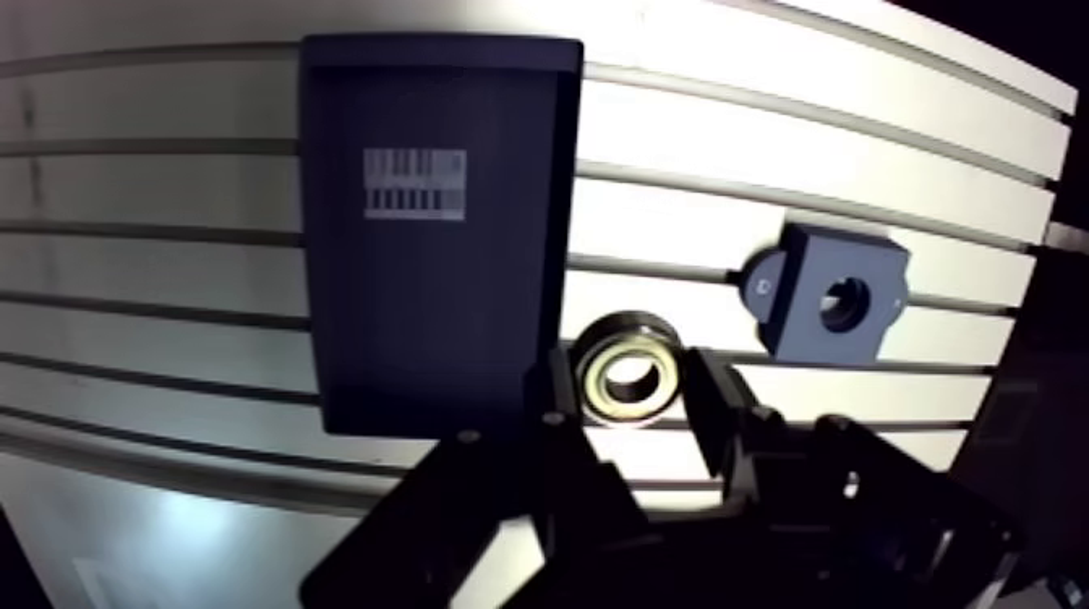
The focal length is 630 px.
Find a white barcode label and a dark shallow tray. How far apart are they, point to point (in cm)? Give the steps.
White barcode label: pixel (415, 183), depth ≈ 29.8 cm
Dark shallow tray: pixel (439, 227), depth ≈ 30.9 cm
Offset across the image ≈ 2.3 cm
Depth offset = 30.9 - 29.8 = 1.1 cm
Total distance = sqrt(offset across the image^2 + depth offset^2) = sqrt(2.3^2 + 1.1^2) = 2.5 cm
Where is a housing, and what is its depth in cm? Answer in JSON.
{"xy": [832, 300], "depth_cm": 34.3}
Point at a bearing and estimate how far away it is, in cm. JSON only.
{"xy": [632, 371], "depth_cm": 17.8}
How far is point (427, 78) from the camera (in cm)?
27.7
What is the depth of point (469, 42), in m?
0.250
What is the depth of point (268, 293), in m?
0.326
